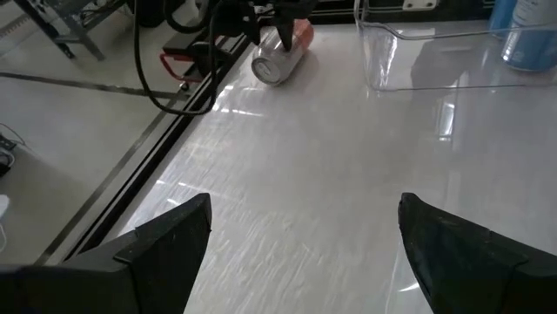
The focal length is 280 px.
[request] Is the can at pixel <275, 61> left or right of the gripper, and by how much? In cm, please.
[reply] 1.9 centimeters to the left
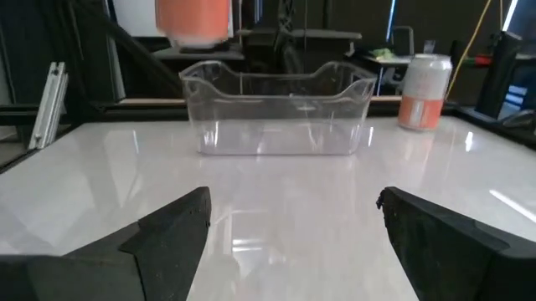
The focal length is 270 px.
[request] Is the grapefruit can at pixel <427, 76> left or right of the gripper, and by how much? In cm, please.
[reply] 23.3 centimeters to the right
